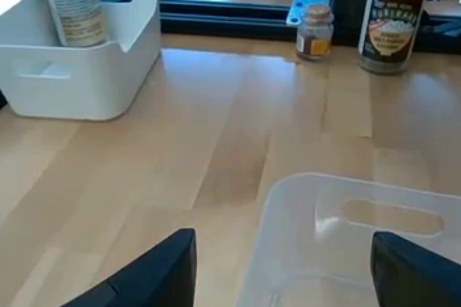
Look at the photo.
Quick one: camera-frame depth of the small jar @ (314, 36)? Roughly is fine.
About 49 centimetres from the camera.
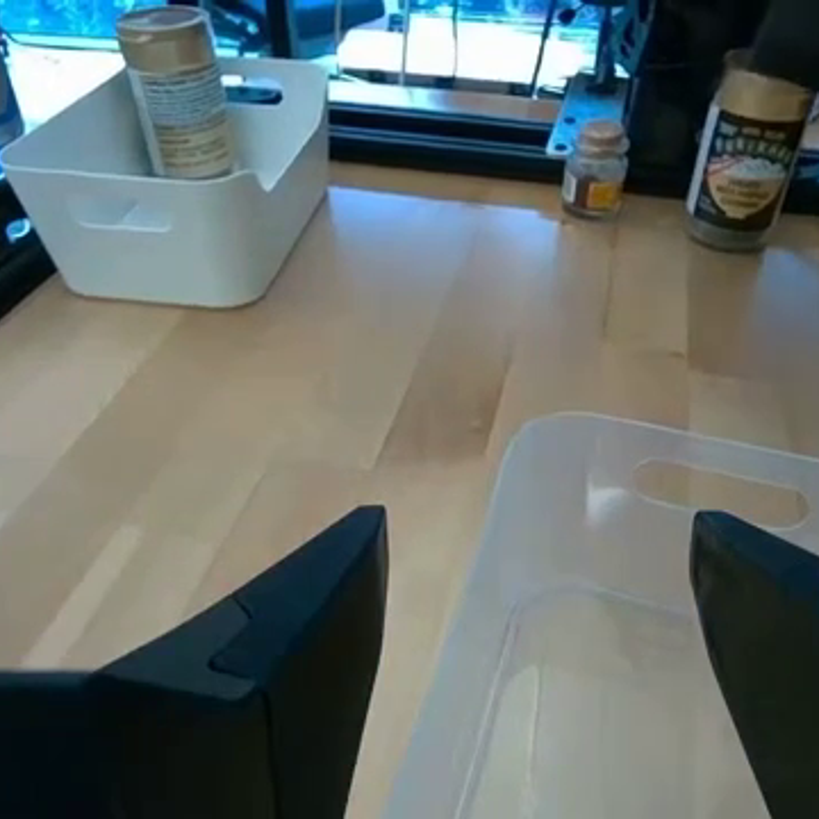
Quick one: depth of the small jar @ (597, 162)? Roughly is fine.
About 49 centimetres from the camera.
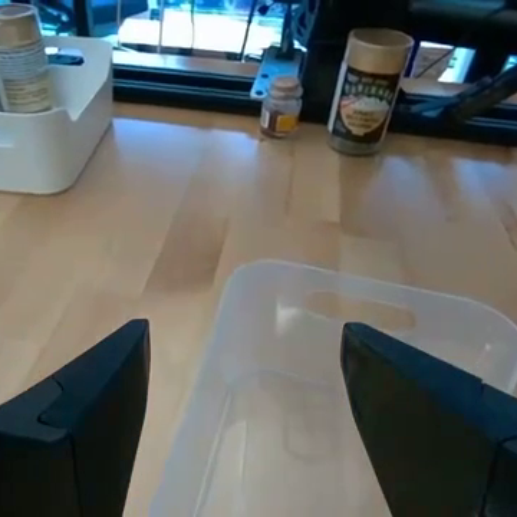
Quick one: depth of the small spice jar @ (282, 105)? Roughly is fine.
About 49 centimetres from the camera.
